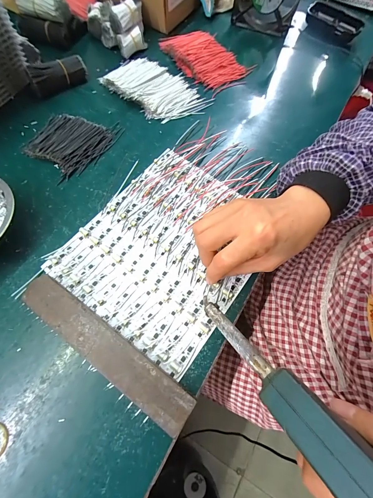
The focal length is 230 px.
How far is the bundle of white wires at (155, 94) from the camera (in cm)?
37.9
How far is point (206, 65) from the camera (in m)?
0.40
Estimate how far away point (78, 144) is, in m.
0.33
